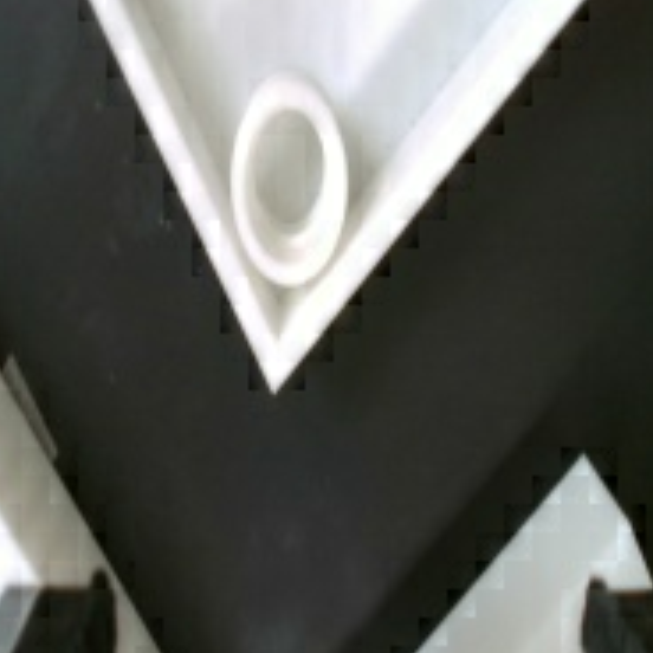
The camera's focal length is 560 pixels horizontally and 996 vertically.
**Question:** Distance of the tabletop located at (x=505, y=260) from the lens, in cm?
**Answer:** Approx. 19.9cm

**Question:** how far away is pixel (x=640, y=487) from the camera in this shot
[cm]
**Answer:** Approx. 21.7cm

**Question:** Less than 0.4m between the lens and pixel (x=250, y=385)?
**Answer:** Yes

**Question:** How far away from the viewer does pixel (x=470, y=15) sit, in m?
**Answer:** Approx. 0.188m

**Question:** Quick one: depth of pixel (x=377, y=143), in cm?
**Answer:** Approx. 19.4cm

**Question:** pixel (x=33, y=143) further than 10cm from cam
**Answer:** Yes

